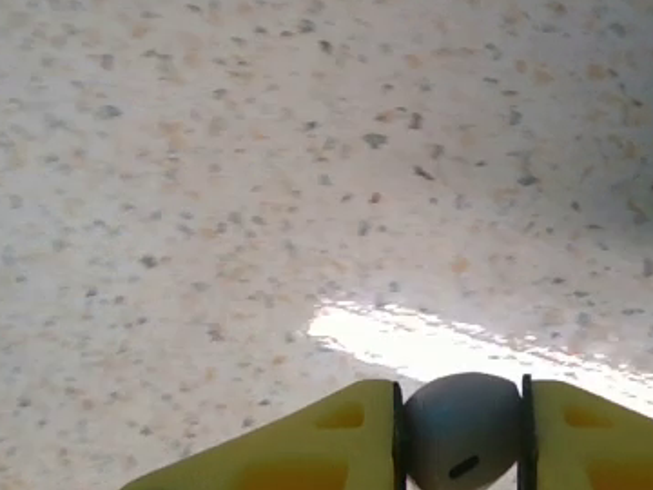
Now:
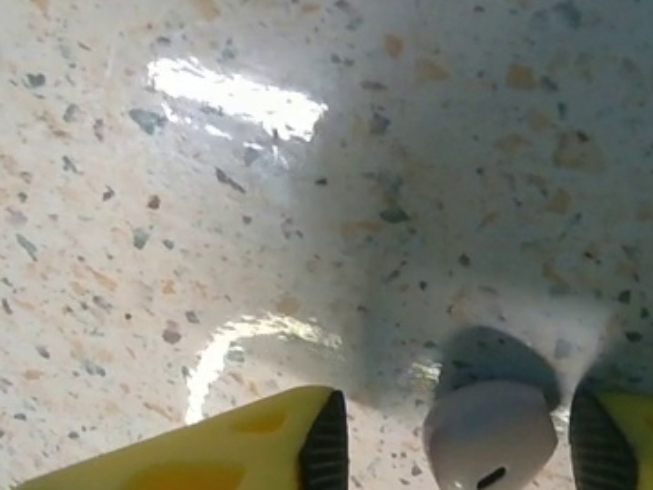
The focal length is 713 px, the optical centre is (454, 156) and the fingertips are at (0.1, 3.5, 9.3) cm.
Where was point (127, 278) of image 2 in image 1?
[354, 262]
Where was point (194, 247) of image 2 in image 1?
[399, 228]
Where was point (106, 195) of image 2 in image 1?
[344, 198]
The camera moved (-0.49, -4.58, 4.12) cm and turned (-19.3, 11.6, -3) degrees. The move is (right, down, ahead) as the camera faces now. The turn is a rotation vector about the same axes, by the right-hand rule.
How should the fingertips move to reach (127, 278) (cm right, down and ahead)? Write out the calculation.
Same point in image 1: (354, 262)
Lens distortion: small
Without the rotation = (354, 262) rotated by (19.3, -11.6, 3) degrees = (198, 8)
Shift in y = 8 - 278 = -270 px
Pixels from centre = 8 - 156 = -148 px
Depth = (focal length * move down - pixels from centre * move ahead) / shift = (713 * (-4.58) - (-148) * 4.12) / (-270) = (-3265.54 - (-609.76)) / (-270) = -2655.78 / (-270) = 9.8 cm
Right of the camera = (x - centre x) * depth / focal length = (127 - 454) * 9.8 / 713 = -4.5 cm
Down from the camera = (y - centre y) * depth / focal length = (278 - 156) * 9.8 / 713 = 1.7 cm
Offset = (right, down, depth) - fingertips = (-4.5, 1.7, 9.8) - (0.1, 3.5, 9.3) = (-4.6, -1.8, 0.5) cm
If I closed now, would that point be between the fingertips? maybe
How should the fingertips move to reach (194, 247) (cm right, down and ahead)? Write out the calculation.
Same point in image 1: (399, 228)
Lens distortion: small
Without the rotation = (399, 228) rotated by (19.3, -11.6, 3) degrees = (247, -26)
Shift in y = -26 - 247 = -273 px
Pixels from centre = -26 - 156 = -182 px
Depth = (focal length * move down - pixels from centre * move ahead) / shift = (713 * (-4.58) - (-182) * 4.12) / (-273) = (-3265.54 - (-749.84)) / (-273) = -2515.7 / (-273) = 9.2 cm
Right of the camera = (x - centre x) * depth / focal length = (194 - 454) * 9.2 / 713 = -3.4 cm
Down from the camera = (y - centre y) * depth / focal length = (247 - 156) * 9.2 / 713 = 1.2 cm
Offset = (right, down, depth) - fingertips = (-3.4, 1.2, 9.2) - (0.1, 3.5, 9.3) = (-3.5, -2.3, -0.1) cm
If I closed now, would that point be between the fingertips? no
